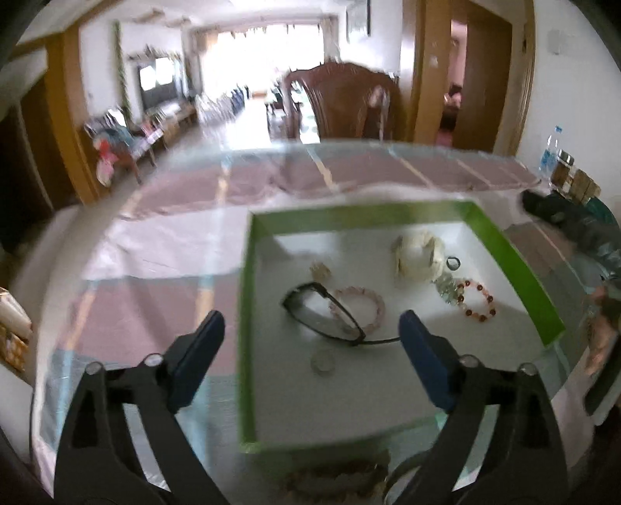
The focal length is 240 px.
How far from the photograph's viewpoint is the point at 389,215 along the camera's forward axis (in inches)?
10.03

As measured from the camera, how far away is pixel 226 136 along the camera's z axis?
3137 millimetres

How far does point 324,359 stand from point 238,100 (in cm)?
511.4

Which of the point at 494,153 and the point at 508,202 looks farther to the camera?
the point at 494,153

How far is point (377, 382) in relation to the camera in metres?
0.175

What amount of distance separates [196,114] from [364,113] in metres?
4.405

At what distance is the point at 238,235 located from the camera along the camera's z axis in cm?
31.5

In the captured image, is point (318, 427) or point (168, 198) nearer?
point (318, 427)

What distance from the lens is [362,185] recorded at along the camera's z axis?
409 millimetres

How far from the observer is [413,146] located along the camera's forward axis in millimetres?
587

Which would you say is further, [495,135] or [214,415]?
[495,135]

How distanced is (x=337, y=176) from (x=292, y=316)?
11.63 inches

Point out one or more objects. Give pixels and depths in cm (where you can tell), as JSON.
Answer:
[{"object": "water bottle", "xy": [549, 155]}, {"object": "green-rimmed white tray", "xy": [516, 263], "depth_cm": 18.7}, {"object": "pink bead bracelet", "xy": [358, 303]}, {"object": "table", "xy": [155, 241], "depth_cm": 30.7}, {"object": "small black ring", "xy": [452, 263]}, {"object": "wooden chair", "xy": [342, 101], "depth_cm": 77.5}]

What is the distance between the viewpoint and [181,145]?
10.053ft

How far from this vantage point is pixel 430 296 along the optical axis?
23.5 cm

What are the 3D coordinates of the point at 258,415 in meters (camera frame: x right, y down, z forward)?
(-0.042, 0.136, 0.154)

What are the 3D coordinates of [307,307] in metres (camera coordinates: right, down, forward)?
(-0.003, 0.060, 0.232)

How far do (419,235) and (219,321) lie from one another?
0.246 metres
